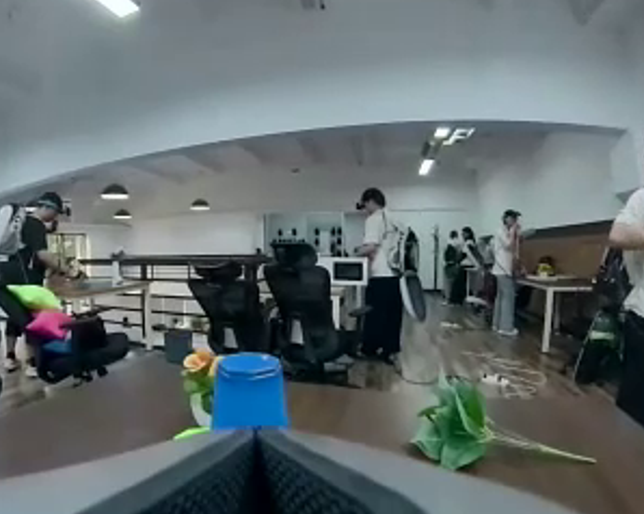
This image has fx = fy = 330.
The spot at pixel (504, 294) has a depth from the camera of 4.00 metres.
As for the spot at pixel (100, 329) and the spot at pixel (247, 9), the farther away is the spot at pixel (247, 9).
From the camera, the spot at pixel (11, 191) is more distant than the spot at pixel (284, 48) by 0.73 metres.
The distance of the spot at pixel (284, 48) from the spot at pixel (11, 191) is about 4.41 metres.
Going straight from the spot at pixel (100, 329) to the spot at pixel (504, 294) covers 4.36 metres.
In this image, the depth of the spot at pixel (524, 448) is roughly 0.47 metres.
